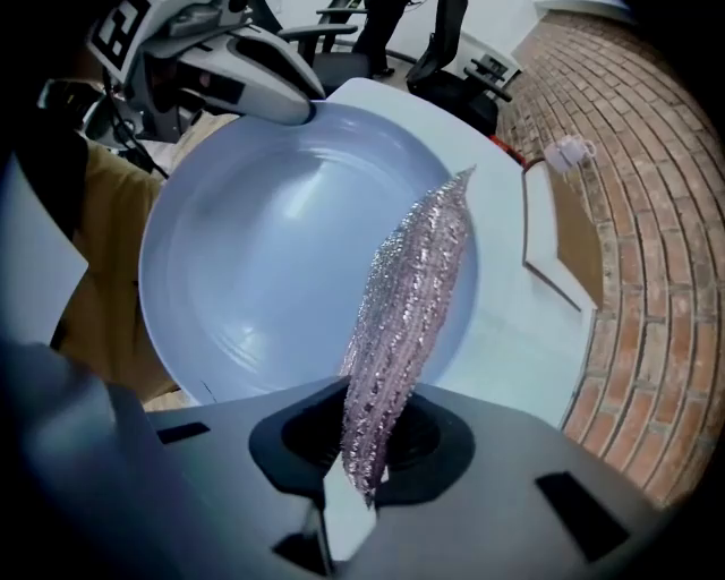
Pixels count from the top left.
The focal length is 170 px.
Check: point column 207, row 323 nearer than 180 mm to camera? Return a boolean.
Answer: true
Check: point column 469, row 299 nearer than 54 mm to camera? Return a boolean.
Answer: false
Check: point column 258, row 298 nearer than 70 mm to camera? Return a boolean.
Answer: false
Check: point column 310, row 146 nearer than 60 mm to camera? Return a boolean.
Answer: false
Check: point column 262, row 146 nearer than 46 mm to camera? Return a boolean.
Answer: false
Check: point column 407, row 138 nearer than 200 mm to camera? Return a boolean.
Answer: true
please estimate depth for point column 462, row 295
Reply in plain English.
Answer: About 113 mm.
